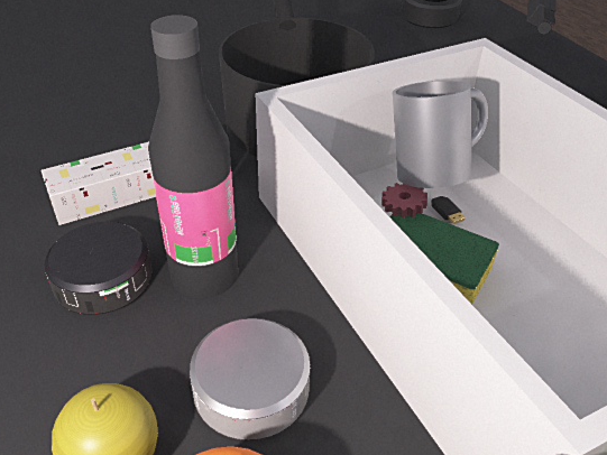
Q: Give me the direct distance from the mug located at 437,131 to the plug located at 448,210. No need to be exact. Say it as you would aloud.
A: four inches
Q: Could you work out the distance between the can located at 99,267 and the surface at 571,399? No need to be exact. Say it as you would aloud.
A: fifteen inches
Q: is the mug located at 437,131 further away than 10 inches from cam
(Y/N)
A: Y
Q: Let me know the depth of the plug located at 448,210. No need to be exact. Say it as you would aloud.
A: twenty-four inches
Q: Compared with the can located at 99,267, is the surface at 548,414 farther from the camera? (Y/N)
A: N
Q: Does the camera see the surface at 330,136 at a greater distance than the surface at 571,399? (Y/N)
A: Y
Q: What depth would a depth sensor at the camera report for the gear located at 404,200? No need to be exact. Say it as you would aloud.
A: twenty-two inches
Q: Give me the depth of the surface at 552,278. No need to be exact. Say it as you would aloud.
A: twenty-two inches
